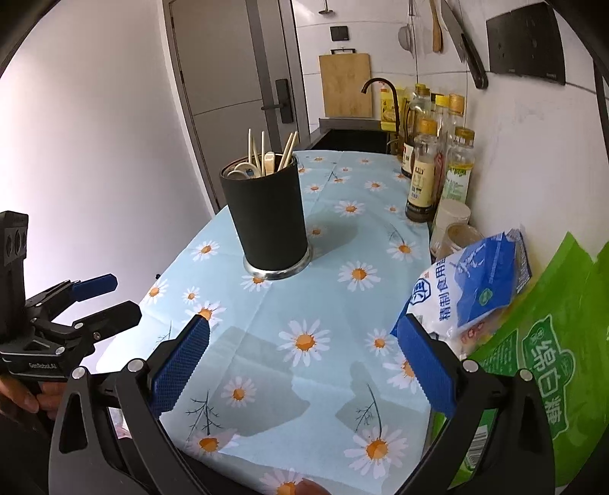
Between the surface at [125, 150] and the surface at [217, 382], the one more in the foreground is the surface at [217, 382].
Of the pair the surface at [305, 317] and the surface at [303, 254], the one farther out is the surface at [303, 254].
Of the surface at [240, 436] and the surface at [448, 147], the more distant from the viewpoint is the surface at [448, 147].
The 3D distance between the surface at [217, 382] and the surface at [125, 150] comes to 150.3 centimeters.
